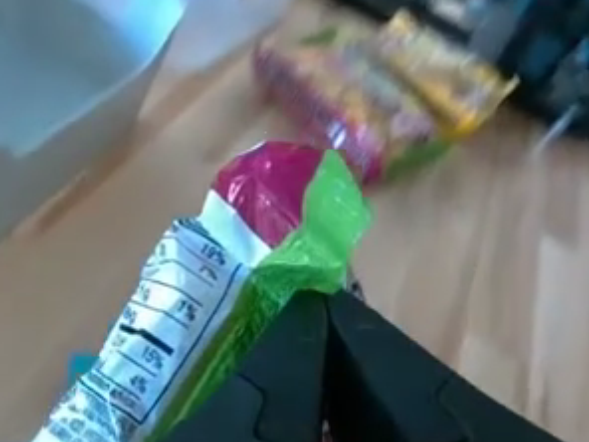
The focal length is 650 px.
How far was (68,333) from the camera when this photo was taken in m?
0.28

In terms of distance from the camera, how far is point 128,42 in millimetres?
386

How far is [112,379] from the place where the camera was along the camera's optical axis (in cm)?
10.3

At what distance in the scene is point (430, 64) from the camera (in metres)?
0.56

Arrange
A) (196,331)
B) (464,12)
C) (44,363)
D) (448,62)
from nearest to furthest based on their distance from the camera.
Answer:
(196,331), (44,363), (448,62), (464,12)

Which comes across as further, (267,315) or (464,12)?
(464,12)

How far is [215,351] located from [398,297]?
29.3 centimetres

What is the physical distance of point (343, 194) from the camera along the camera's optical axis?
11.7 cm

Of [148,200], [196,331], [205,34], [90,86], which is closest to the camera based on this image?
[196,331]

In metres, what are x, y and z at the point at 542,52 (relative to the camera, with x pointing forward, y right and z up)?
(0.630, 0.240, 0.163)

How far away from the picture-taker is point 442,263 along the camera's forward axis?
0.43 metres

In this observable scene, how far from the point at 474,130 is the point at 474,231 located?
0.15 metres

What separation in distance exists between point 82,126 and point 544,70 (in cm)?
48.2

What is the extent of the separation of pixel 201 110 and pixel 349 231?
34.7cm

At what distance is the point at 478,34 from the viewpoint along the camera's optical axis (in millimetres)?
672

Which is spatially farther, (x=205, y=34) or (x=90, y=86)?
(x=205, y=34)

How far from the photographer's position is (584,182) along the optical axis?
58.9 centimetres

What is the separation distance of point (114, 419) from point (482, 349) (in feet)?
1.04

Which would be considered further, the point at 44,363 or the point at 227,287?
the point at 44,363

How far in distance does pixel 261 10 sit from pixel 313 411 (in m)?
0.49

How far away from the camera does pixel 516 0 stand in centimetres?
64.8

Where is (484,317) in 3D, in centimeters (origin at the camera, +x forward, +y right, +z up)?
(40.3, 11.7, -5.9)

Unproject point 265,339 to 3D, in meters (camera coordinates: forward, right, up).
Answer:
(0.084, -0.004, -0.015)
